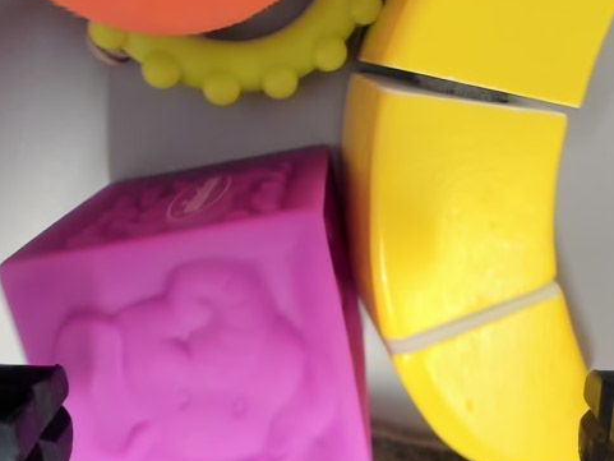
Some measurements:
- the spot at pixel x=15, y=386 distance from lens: 9.8 centimetres
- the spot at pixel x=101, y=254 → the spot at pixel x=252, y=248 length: 2.5 centimetres
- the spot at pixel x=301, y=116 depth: 14.9 centimetres
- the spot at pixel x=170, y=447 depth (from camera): 12.0 centimetres
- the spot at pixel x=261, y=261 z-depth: 10.9 centimetres
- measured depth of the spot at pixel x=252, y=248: 10.9 centimetres
